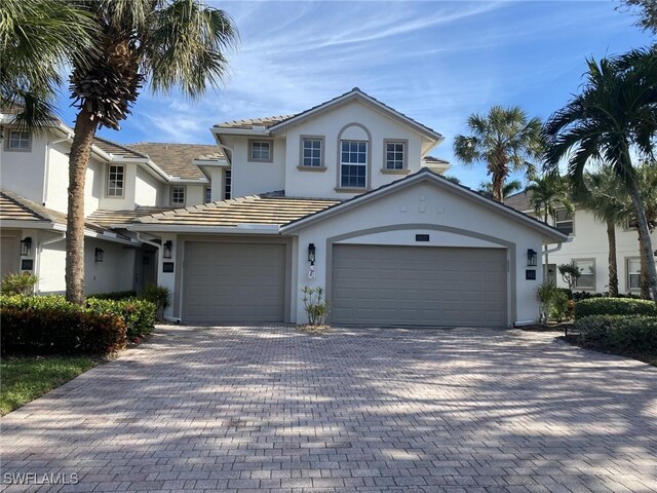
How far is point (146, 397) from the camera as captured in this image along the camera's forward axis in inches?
245

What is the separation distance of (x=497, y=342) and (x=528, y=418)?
5.68 m

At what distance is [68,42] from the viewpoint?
7059 mm

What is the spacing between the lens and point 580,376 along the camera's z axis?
7793mm

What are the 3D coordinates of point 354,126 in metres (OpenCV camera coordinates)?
(0.93, -4.26, 16.97)

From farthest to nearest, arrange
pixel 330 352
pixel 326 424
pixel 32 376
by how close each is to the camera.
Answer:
pixel 330 352 > pixel 32 376 > pixel 326 424

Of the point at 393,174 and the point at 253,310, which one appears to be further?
the point at 393,174

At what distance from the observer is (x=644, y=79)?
35.7ft

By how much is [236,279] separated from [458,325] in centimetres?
648

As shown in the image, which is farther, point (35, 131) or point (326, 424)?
point (35, 131)

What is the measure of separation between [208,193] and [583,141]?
16.2 m

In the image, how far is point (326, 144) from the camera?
16875 millimetres

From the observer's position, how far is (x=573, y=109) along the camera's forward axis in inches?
472

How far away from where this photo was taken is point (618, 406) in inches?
243

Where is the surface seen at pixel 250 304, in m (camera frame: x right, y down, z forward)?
(-2.24, 1.68, 13.76)

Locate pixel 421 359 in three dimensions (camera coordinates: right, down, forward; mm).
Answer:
(1742, 2128, 8930)

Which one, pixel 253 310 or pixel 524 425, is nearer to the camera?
pixel 524 425

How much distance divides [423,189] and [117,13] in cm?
861

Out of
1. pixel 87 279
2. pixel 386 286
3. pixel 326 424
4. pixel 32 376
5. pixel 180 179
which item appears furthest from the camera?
pixel 180 179

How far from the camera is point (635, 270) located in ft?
73.5

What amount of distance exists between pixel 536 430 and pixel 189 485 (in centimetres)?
363

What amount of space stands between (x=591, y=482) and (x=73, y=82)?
10769 millimetres

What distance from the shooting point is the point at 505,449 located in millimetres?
4637
